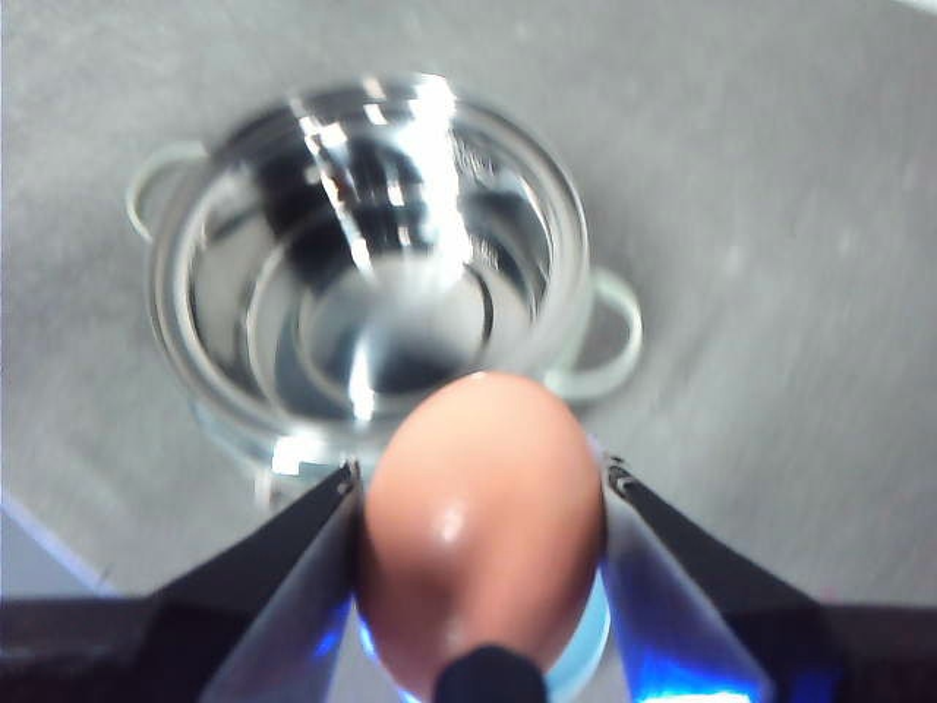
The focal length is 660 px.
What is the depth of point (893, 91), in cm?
55.0
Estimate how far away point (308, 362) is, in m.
0.439
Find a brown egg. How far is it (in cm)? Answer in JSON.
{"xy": [483, 530], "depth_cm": 10.8}
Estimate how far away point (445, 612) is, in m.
0.105
